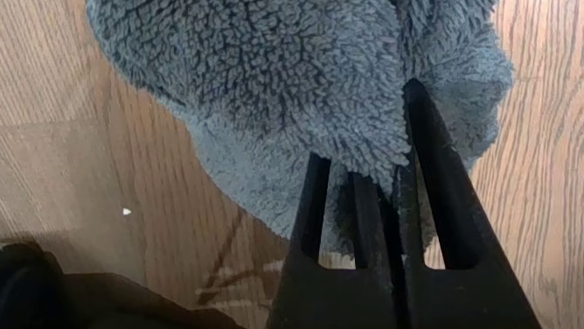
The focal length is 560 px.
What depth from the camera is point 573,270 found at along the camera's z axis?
0.538 metres

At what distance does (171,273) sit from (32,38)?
0.249m

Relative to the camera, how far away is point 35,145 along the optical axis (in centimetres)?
50.7

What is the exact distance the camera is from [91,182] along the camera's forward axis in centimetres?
52.2

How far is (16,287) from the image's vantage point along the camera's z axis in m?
0.508

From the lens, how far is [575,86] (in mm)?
446

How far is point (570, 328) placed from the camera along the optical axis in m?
0.577

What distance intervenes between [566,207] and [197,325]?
1.233 feet

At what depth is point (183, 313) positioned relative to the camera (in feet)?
1.918

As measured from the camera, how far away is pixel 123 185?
521mm

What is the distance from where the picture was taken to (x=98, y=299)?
586 millimetres

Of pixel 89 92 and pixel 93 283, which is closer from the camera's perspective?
pixel 89 92

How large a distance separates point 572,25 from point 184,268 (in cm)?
40.8

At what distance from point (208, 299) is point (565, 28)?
41.0cm

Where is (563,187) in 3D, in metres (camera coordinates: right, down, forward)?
(0.245, 0.021, 0.493)

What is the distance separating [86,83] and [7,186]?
0.441 ft

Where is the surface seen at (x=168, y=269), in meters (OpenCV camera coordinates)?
(-0.118, 0.099, 0.561)

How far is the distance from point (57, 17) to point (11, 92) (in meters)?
0.082

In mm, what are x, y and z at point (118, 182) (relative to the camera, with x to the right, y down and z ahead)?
(-155, 15, 520)
